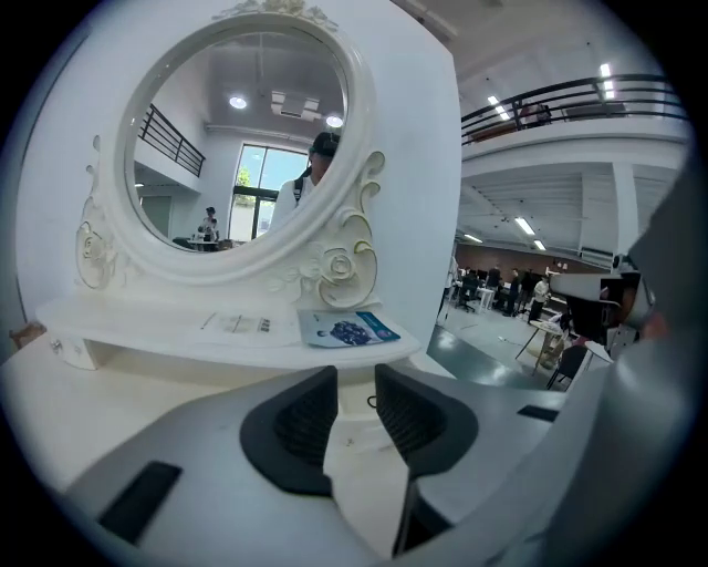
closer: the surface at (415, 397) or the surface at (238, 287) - The surface at (415, 397)
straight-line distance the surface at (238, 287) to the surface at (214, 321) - 6.7 cm
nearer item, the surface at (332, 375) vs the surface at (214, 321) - The surface at (332, 375)
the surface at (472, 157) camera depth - 187.4 cm
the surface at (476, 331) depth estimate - 283.9 cm
